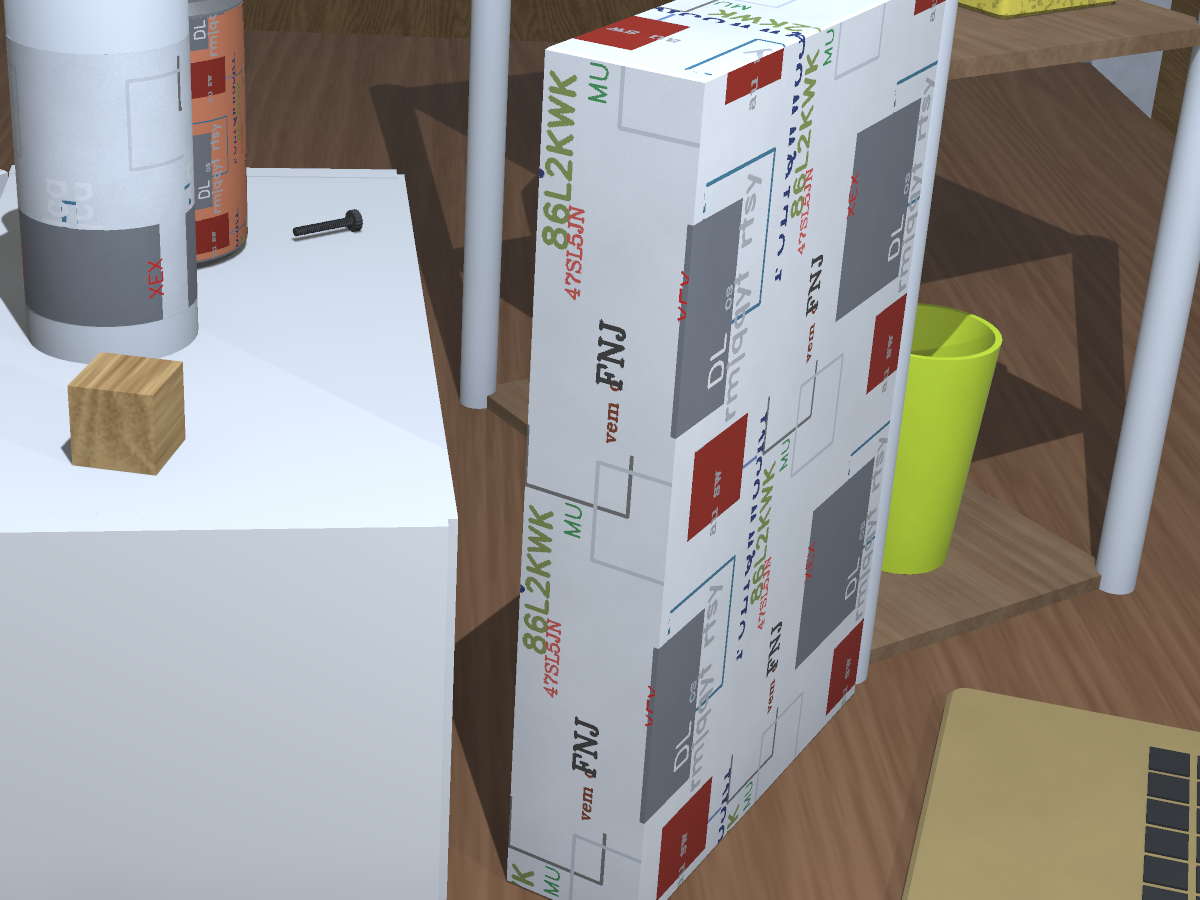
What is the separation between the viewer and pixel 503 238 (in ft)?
4.460

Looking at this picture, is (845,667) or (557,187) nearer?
(557,187)

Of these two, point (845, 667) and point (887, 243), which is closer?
point (887, 243)

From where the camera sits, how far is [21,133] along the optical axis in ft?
2.342

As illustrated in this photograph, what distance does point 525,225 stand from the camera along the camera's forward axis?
1.385 m

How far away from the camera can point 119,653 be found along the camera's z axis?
2.119 feet

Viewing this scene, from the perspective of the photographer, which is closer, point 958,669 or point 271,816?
point 271,816

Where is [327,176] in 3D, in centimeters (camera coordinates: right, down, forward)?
(-12.8, -12.8, 94.8)

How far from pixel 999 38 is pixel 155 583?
40.4cm

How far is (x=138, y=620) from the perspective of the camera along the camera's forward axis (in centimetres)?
64.2

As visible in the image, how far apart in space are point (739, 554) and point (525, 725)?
0.315ft

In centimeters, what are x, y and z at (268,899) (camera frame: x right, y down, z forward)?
(-11.4, 15.5, 69.6)

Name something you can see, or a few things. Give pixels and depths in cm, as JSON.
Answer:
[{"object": "bolt", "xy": [349, 221], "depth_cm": 87.9}]

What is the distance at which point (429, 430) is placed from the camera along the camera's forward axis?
706 mm

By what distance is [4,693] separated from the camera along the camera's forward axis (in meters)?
0.647

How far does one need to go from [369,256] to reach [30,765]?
285 millimetres

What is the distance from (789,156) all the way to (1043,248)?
0.794 metres

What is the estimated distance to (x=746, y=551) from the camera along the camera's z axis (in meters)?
0.712
